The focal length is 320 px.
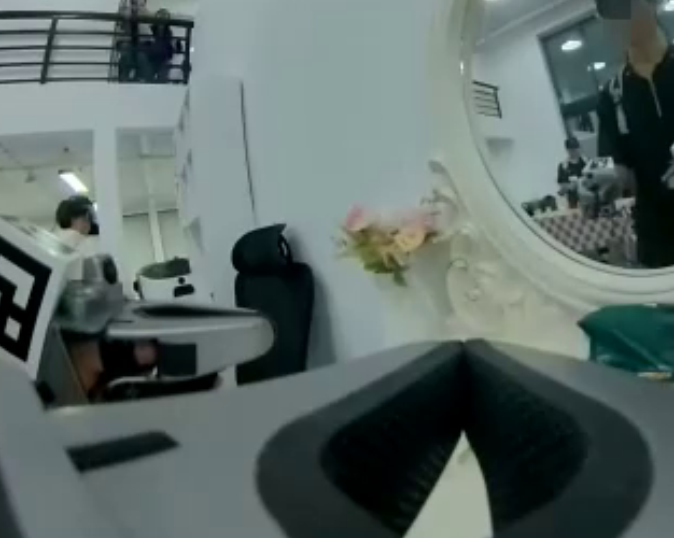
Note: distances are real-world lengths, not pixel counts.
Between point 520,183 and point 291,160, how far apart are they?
81.0 cm

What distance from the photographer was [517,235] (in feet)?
1.331

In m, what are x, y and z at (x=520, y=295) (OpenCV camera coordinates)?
(0.266, 0.052, 0.443)

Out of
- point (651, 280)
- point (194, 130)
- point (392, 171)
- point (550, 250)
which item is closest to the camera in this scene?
point (651, 280)

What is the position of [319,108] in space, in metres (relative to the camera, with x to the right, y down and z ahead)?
(-0.068, -0.430, 0.846)

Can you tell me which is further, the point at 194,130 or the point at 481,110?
the point at 194,130

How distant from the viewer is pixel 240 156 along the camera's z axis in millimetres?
1568

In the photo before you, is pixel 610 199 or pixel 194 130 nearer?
pixel 610 199

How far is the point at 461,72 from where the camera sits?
43.6 centimetres

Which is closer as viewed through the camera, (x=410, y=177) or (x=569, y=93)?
(x=569, y=93)

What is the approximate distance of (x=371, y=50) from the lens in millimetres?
613

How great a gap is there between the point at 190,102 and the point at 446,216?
1.472 m

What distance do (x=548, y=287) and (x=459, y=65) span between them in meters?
0.383

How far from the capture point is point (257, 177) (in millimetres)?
1434

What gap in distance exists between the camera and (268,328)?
0.235 m

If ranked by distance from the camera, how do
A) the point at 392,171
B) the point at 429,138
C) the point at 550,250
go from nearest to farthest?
the point at 550,250
the point at 429,138
the point at 392,171

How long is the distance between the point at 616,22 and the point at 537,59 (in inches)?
5.02

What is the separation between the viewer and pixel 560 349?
0.401 metres

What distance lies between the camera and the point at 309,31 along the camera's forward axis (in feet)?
2.767

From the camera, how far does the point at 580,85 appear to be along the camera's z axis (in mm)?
296

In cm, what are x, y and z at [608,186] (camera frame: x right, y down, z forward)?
(33.8, -9.1, 30.6)

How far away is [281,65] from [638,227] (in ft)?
3.877

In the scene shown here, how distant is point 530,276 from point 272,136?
1.072m
